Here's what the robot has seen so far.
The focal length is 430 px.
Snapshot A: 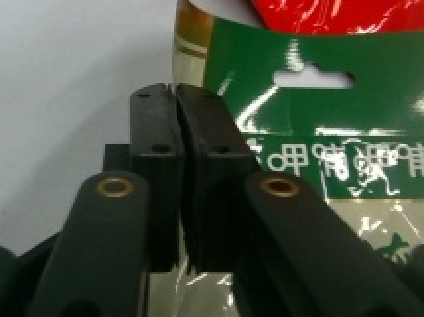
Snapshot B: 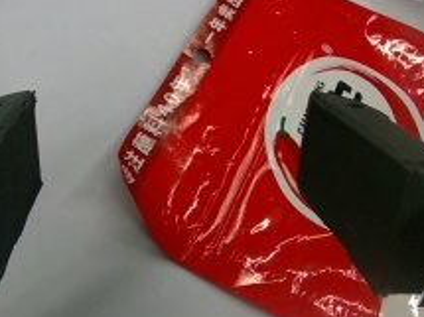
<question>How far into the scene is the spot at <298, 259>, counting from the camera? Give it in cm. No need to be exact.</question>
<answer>15 cm</answer>
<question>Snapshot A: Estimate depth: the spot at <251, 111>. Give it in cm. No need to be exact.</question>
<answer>11 cm</answer>
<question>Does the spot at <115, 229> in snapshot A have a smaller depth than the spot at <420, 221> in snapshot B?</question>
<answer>Yes</answer>
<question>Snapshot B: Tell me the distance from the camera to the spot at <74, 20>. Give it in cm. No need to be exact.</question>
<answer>17 cm</answer>
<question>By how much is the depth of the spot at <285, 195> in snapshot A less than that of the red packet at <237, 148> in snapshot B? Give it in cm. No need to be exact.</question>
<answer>9 cm</answer>
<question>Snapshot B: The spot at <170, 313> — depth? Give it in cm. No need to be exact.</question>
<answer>13 cm</answer>
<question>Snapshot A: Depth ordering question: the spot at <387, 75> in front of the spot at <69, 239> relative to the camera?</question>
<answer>No</answer>
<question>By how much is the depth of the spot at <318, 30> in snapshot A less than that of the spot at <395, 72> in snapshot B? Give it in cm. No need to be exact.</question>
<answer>7 cm</answer>
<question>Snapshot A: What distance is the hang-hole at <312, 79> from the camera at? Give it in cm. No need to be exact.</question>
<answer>11 cm</answer>
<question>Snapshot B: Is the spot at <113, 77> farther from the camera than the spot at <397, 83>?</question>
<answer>No</answer>
